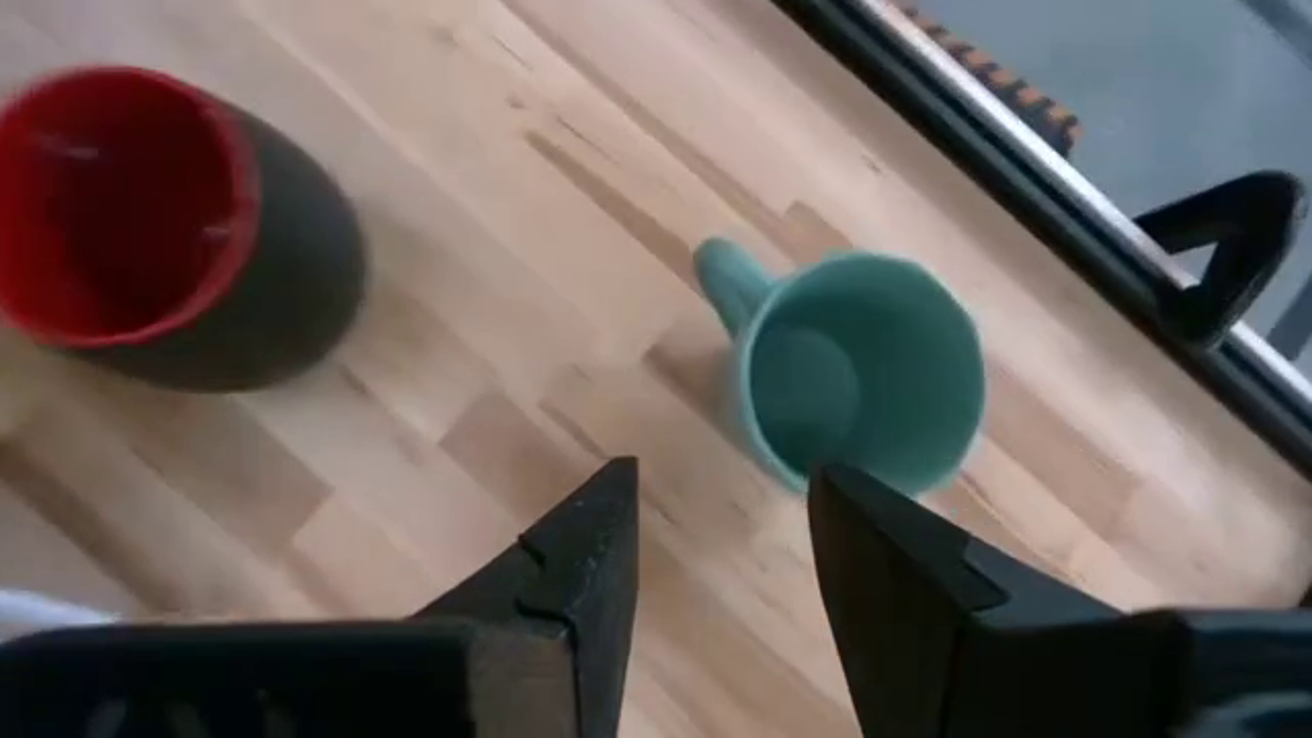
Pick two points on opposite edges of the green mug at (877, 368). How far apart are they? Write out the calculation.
True size ≈ 8.9 cm
Edges: (730, 363), (982, 373)
Size in pixels = √((982 - 730)² + (373 - 363)²) = 252 px
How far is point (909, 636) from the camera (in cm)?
7.2
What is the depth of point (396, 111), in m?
0.32
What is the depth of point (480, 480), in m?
0.30
